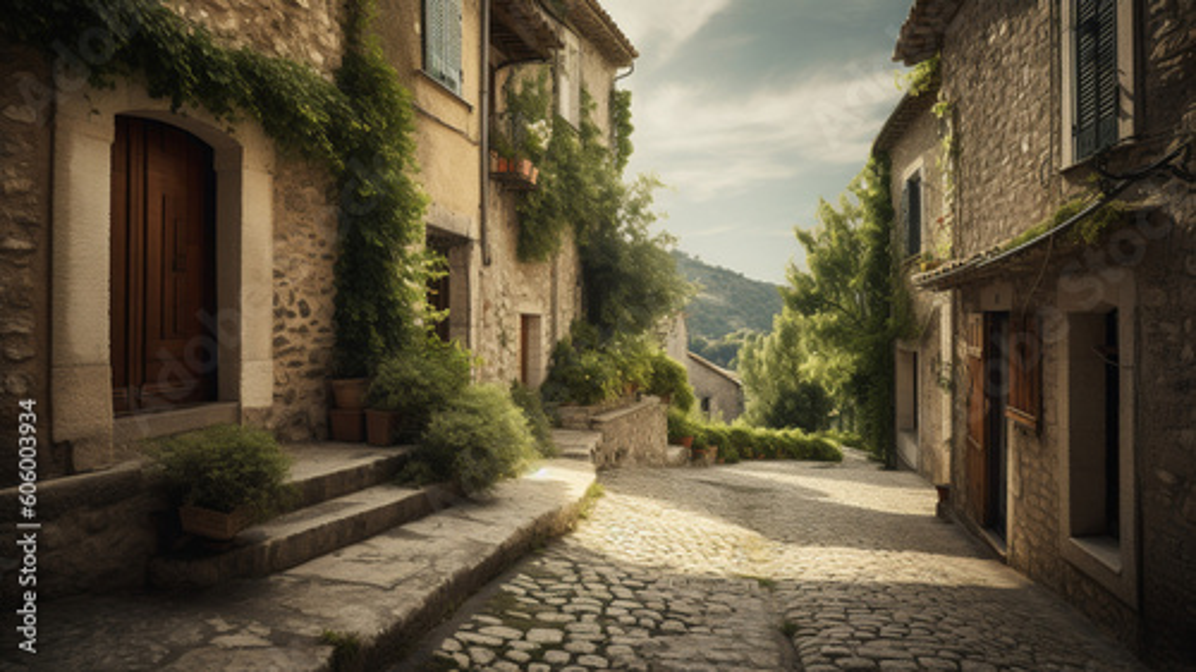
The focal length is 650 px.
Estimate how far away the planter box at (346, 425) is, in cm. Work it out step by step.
Opposite edges: (328, 425), (364, 425)
True span ≈ 30.9 cm
Apparent span = 364 - 328 = 36 px
Depth = focal length · true span / apparent span = 650 · 30.9 / 36 = 557.9 cm
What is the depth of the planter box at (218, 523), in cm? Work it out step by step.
Opposite edges: (179, 518), (250, 523)
True span ≈ 34.4 cm
Apparent span = √((250 - 179)² + (523 - 518)²) = 71 px
Depth = focal length · true span / apparent span = 650 · 34.4 / 71 = 314.9 cm
